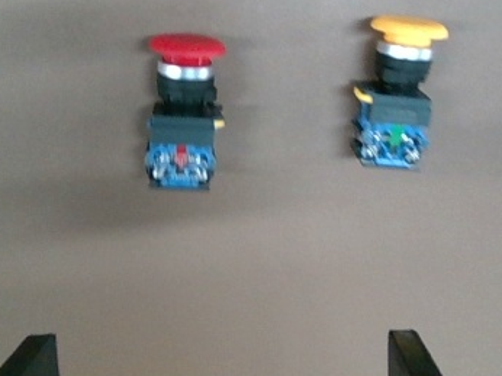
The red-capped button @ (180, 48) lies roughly 15.1 cm from the fingertips.
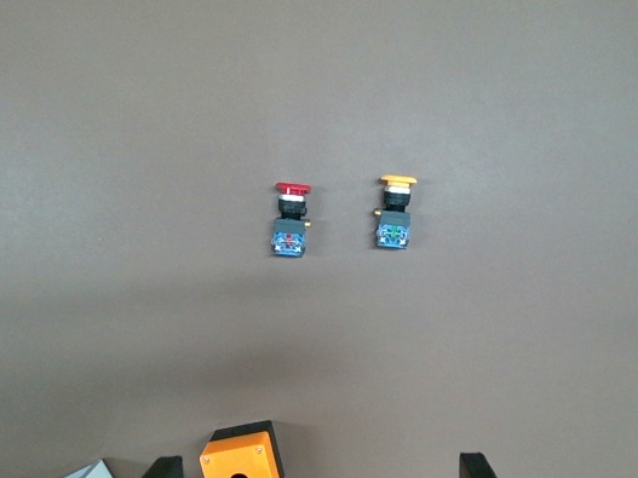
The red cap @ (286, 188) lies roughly 37.4 cm from the fingertips.
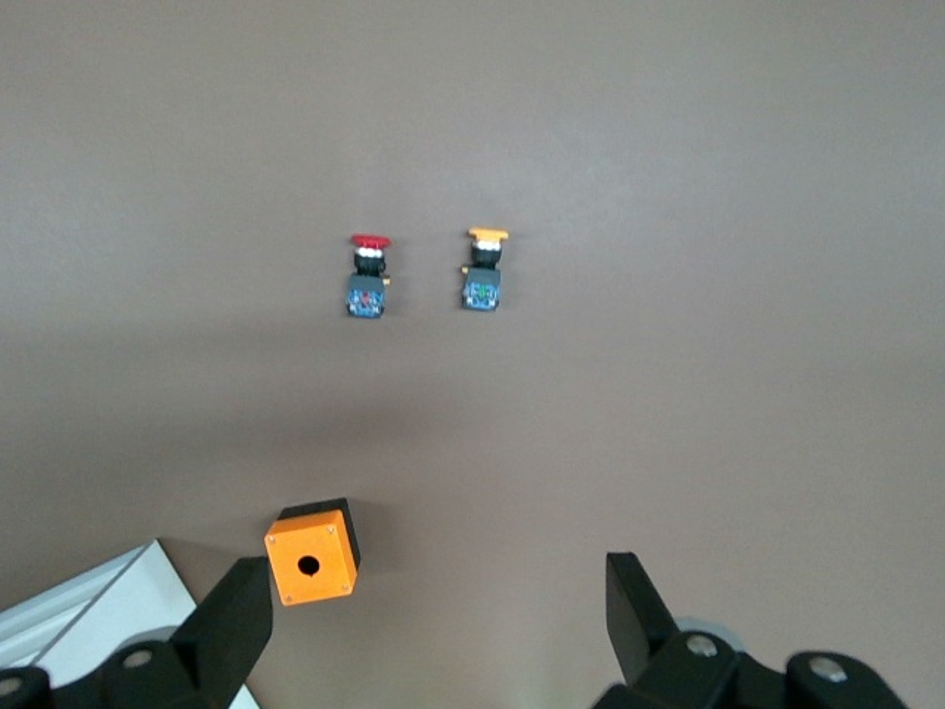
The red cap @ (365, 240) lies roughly 42.6 cm from the fingertips.
